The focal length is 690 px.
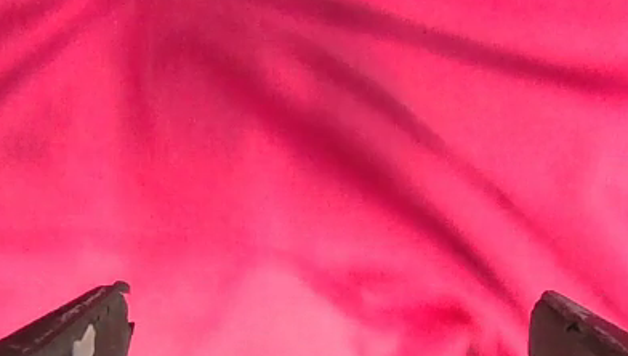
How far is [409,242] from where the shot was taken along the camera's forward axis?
194mm

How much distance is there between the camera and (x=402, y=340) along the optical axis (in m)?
0.211

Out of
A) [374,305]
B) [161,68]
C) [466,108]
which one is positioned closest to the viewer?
[161,68]

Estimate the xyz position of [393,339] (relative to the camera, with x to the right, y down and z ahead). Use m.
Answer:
(0.024, 0.049, 0.209)

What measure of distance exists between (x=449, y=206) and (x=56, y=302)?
108 mm

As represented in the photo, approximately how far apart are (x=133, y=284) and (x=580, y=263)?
13.4 centimetres

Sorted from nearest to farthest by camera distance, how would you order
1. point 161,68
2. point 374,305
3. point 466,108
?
1. point 161,68
2. point 466,108
3. point 374,305

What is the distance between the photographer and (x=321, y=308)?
198mm

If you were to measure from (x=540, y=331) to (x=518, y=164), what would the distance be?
0.062 metres

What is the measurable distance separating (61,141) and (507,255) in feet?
0.418

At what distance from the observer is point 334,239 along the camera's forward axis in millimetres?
189

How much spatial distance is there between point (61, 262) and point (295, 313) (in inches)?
2.56

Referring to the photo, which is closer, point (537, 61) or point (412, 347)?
point (537, 61)

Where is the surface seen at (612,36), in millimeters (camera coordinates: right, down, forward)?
(77, -36, 179)

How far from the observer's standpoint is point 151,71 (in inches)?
6.22

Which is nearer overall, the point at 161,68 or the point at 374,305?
the point at 161,68

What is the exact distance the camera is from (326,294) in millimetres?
196

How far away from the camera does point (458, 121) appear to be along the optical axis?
0.592 feet

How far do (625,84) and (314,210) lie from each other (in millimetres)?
90

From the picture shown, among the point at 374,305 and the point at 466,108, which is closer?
the point at 466,108

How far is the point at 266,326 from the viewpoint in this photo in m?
0.197

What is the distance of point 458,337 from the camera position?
21.5 centimetres

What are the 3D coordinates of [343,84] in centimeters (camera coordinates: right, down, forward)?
(0.7, -2.2, 16.9)
